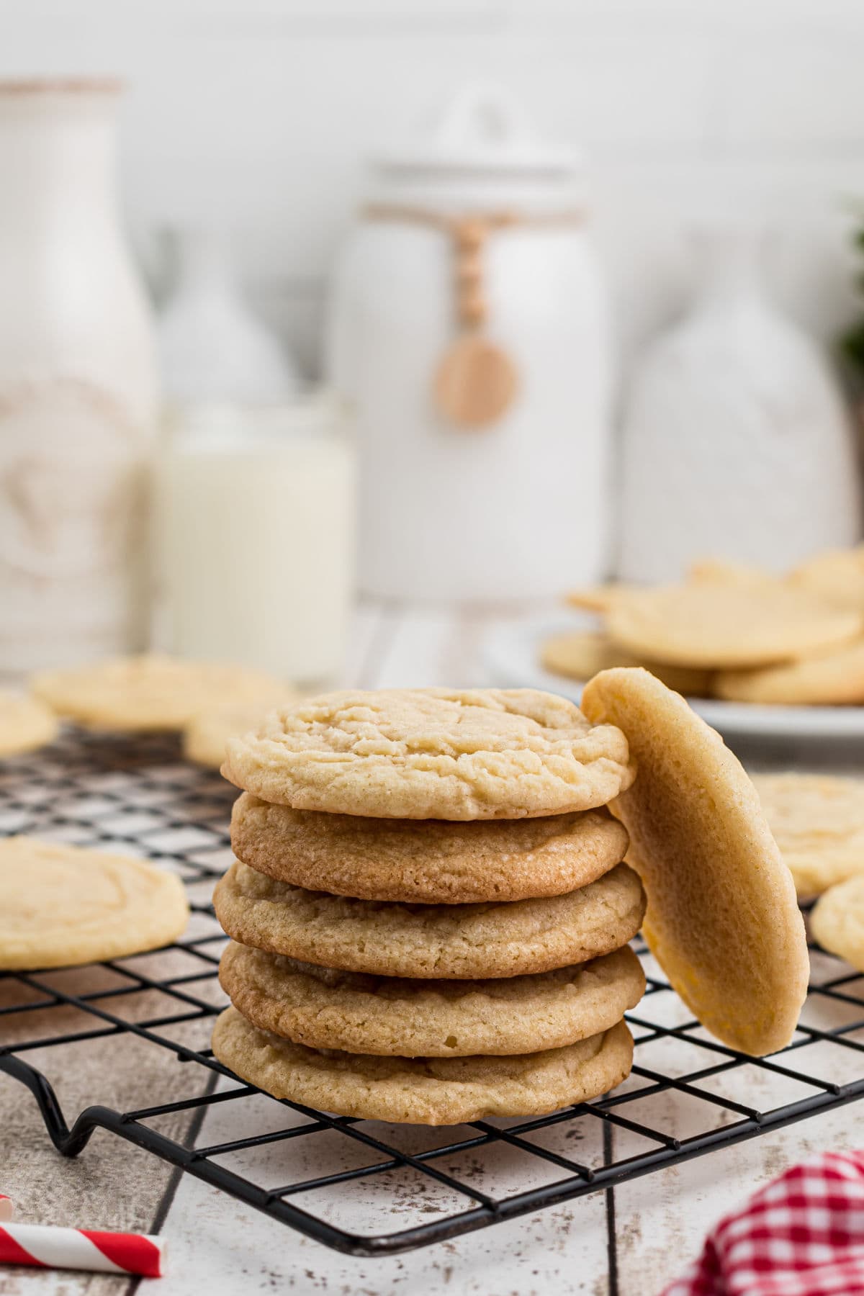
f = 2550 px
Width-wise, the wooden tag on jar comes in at 0.038 m.
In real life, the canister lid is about 0.085 m long.
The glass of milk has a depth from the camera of 0.947 m.
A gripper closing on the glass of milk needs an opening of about 0.073 m.
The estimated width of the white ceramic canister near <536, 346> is 0.116 m.
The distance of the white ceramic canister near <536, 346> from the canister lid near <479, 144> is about 0.092 m.
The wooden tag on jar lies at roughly 1.055 m from the camera.
